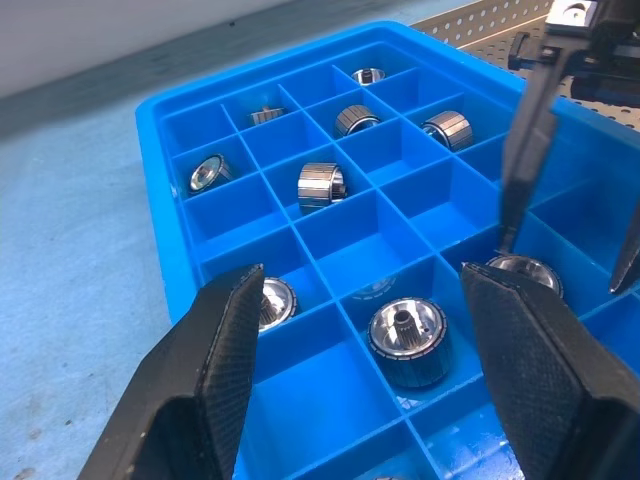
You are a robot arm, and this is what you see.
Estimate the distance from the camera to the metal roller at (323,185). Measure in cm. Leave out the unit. 24.1
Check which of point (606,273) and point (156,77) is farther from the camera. point (156,77)
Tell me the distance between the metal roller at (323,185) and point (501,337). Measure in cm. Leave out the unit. 17.2
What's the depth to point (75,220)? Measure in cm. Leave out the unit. 31.1
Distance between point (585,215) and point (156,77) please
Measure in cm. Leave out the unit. 48.5
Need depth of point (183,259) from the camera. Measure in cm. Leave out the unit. 18.0
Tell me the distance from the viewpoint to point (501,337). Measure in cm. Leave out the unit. 8.2
